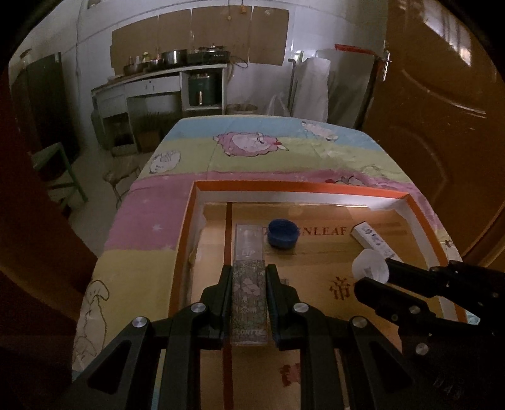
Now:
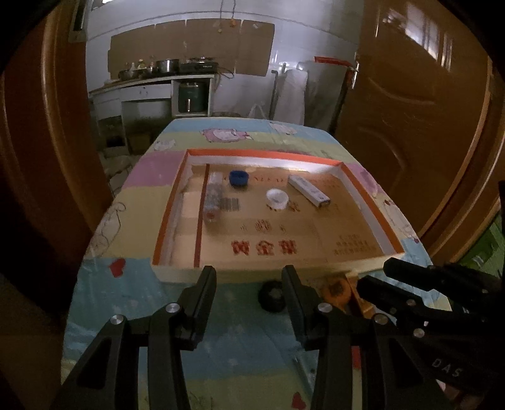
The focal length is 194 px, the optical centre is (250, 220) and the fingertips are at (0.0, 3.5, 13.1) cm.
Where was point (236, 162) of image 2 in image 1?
[273, 200]
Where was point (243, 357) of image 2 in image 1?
out of view
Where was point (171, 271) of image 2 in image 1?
out of view
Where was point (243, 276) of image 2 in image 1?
out of view
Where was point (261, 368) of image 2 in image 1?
out of view
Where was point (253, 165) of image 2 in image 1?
[298, 203]
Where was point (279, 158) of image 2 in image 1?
[333, 193]
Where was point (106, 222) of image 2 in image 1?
[87, 317]
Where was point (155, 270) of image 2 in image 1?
out of view
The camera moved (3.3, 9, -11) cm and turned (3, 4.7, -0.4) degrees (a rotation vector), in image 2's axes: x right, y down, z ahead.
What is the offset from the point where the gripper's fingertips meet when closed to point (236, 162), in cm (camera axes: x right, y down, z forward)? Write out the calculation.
Same point in image 1: (273, 200)
Lens distortion: small
With the camera's turn undone = (273, 200) rotated by (-3, -4.7, 0.4) degrees = (257, 210)
Parallax in y = 210 - 162 = 48 px
Pixels from centre = 210 - 220 = -10 px
Depth = (focal length * move down - pixels from centre * move ahead) / parallax = (194 * 9 - (-10) * (-11)) / 48 = (1746 - 110) / 48 = 1636 / 48 = 34.1 cm
Right of the camera ~ -2.5 cm
Down from the camera ~ -10.5 cm
From the fingertips = (right, down, depth) - fingertips = (-2.5, -10.5, 34.1) - (0.0, 3.5, 13.1) = (-2.5, -14.0, 21.0) cm
Is that point where the fingertips would close? no
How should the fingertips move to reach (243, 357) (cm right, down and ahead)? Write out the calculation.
Same point in image 1: out of view, so can't triangulate
Depth ~ 13.4 cm
Right of the camera ~ -0.6 cm
Down from the camera ~ 11.6 cm
From the fingertips = (right, down, depth) - fingertips = (-0.6, 11.6, 13.4) - (0.0, 3.5, 13.1) = (-0.6, 8.1, 0.3) cm
Is that point where the fingertips would close? no
